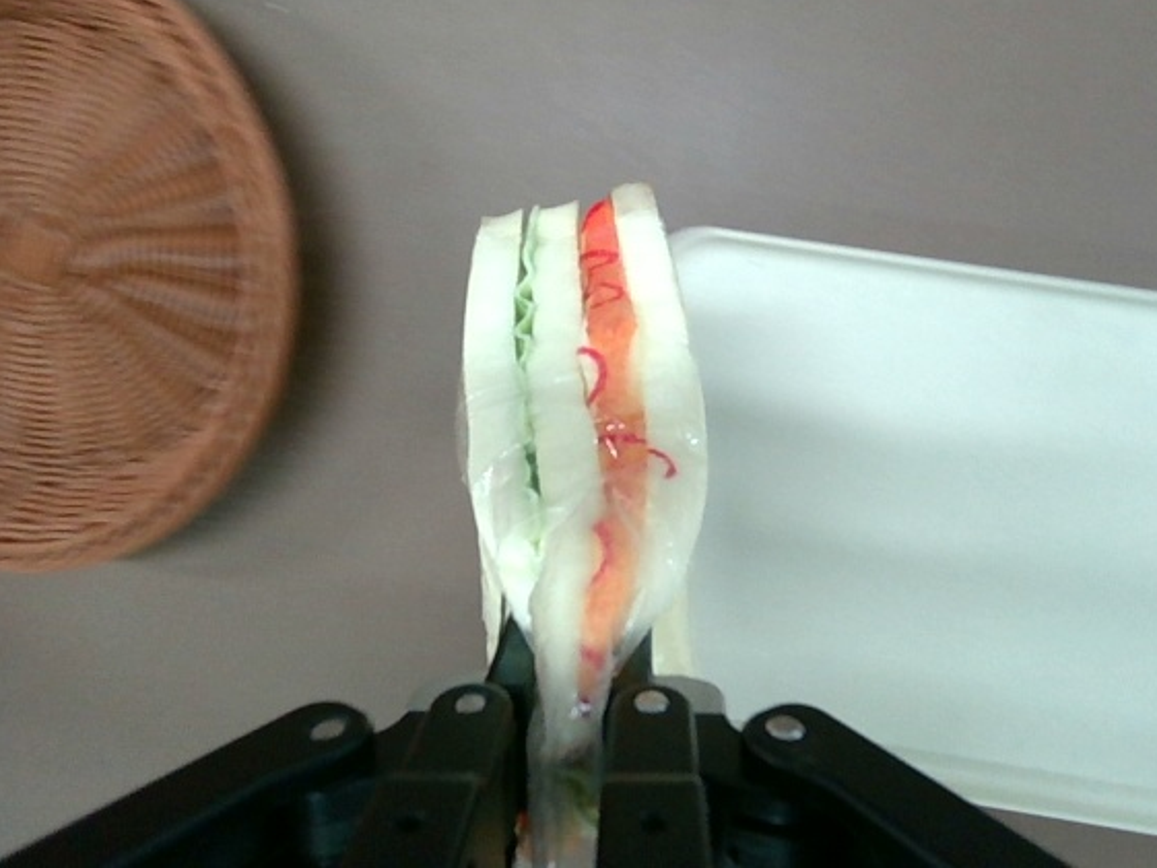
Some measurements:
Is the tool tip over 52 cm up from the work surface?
no
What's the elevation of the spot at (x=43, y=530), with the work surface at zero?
4.4 cm
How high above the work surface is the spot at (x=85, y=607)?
0.0 cm
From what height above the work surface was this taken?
38.6 cm
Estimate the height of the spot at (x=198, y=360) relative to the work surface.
1.7 cm
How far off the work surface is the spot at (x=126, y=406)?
1.6 cm
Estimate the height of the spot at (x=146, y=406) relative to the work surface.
1.6 cm
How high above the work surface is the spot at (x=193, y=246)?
1.6 cm
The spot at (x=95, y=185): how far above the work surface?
1.7 cm
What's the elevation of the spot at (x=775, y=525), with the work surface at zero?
0.0 cm
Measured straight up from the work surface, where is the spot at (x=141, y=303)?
1.6 cm
